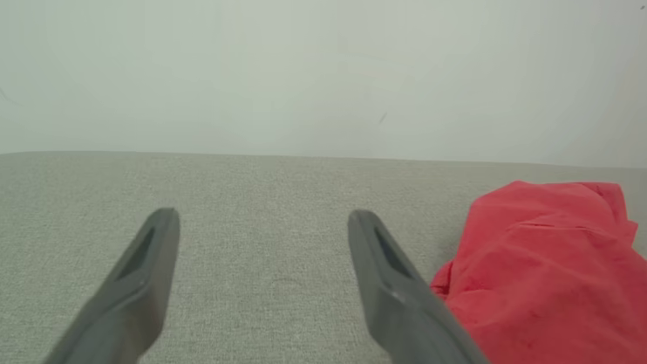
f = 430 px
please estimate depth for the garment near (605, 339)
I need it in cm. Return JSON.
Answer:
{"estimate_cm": 23.5}
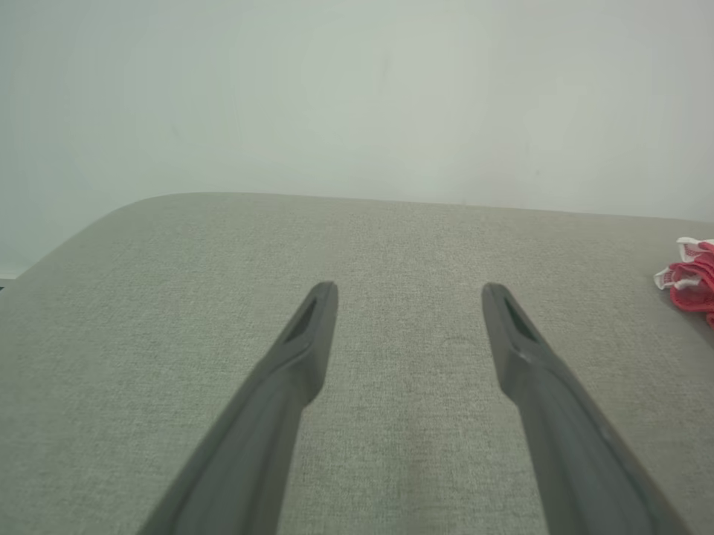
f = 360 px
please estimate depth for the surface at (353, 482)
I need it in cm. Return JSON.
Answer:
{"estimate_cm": 16.9}
